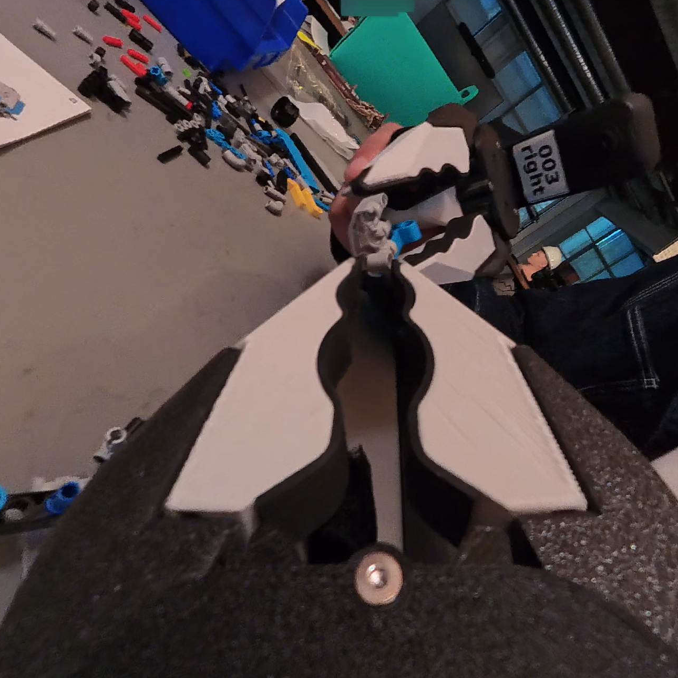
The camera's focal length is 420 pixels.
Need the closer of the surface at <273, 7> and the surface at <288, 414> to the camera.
The surface at <288, 414>
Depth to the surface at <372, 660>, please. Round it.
About 2 in
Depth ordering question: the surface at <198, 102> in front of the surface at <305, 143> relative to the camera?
Yes
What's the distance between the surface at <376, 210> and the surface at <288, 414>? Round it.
About 4 in
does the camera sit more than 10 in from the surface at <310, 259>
Yes
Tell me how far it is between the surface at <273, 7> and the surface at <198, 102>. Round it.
About 5 in
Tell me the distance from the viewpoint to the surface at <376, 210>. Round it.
About 6 in
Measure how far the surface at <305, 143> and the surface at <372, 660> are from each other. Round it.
About 24 in
